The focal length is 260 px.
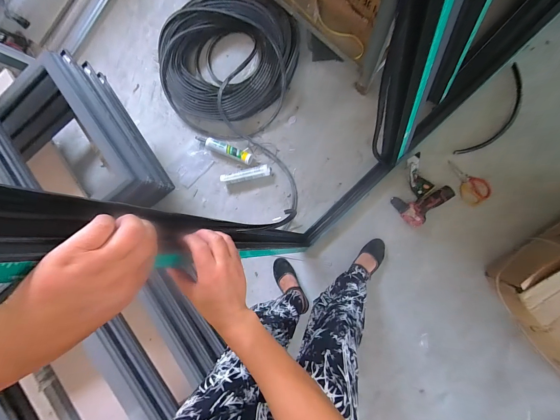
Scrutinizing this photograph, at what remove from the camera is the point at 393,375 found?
3.685ft

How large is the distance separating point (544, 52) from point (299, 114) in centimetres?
95.5

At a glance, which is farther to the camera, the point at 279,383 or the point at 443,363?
the point at 443,363

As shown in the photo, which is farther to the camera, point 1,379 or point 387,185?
point 387,185

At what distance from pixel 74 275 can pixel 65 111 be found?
1129mm

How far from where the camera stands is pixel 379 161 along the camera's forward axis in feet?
3.386

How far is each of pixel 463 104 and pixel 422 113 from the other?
0.534ft

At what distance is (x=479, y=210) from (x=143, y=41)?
1730mm

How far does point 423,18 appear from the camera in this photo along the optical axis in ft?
1.245

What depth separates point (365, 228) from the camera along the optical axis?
113.0cm

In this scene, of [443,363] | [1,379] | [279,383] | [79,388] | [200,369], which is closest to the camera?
[1,379]

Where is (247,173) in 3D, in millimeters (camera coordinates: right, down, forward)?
(-144, -164, 1154)

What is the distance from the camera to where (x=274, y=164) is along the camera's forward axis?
1.180 m

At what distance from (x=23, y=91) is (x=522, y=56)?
1.833 metres

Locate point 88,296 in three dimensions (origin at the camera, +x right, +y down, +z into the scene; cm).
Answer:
(-15.8, 7.2, 21.3)

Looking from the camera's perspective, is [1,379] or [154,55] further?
[154,55]

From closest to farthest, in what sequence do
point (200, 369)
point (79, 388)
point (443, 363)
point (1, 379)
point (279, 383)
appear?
point (1, 379) → point (279, 383) → point (200, 369) → point (443, 363) → point (79, 388)

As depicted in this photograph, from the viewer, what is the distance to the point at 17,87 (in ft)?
2.770

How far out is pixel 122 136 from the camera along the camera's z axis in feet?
2.813

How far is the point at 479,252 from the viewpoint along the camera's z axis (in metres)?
1.037

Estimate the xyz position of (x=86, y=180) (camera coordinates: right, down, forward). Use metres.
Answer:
(-0.981, -0.148, 1.305)

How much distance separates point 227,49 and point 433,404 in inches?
71.17

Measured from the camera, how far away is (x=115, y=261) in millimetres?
228
